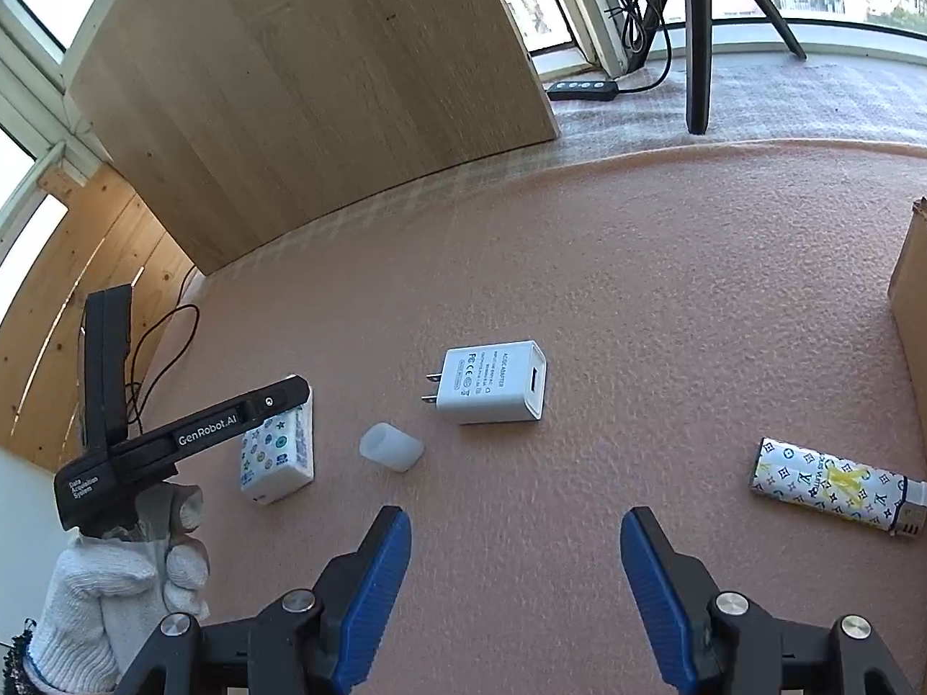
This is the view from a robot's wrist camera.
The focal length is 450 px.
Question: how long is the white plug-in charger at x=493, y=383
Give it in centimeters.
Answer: Estimated 5.2 centimeters.

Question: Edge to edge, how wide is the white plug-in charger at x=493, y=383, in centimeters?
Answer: Just about 3.7 centimeters.

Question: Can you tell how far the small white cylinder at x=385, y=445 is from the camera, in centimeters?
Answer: Around 21.3 centimeters.

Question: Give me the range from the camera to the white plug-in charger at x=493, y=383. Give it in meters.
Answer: Looks like 0.205 meters.

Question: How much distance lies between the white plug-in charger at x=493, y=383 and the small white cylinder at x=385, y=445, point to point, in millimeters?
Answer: roughly 62 millimeters

